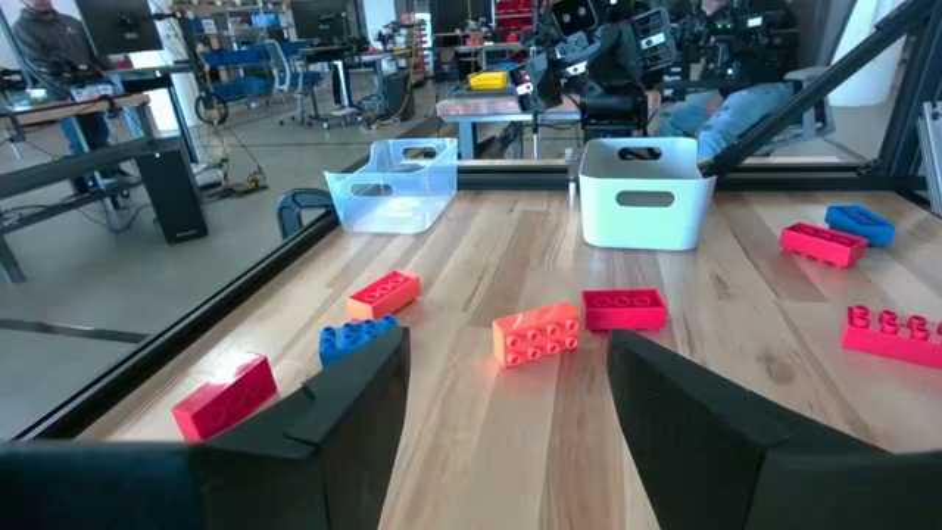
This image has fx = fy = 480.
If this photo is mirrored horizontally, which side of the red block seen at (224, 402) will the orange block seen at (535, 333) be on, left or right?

left

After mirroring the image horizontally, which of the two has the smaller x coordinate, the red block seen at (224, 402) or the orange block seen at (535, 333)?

the orange block

